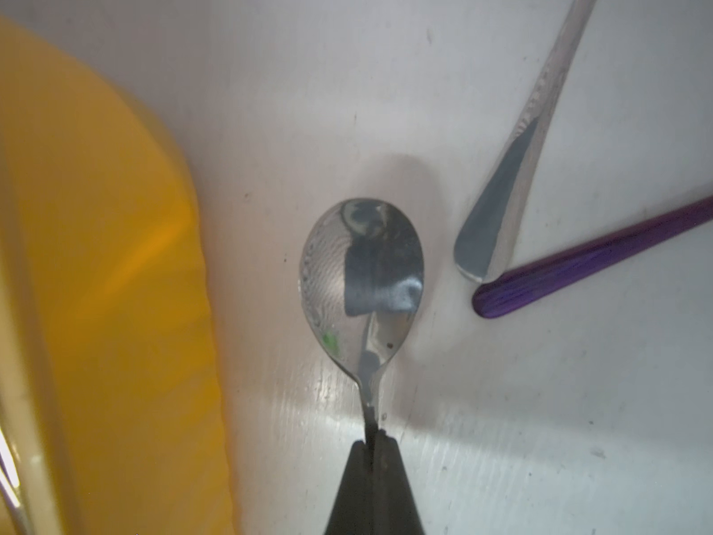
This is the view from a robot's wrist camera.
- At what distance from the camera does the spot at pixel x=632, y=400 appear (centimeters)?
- 9.9 cm from the camera.
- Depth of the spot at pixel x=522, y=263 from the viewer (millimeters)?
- 98 mm or so.
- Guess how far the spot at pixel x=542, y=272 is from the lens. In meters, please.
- 0.097 m or so.
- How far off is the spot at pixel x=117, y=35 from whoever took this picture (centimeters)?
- Its depth is about 10.1 cm.
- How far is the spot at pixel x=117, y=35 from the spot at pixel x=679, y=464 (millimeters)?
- I'd say 231 mm.
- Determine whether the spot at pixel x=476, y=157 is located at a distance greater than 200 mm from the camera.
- Nope.
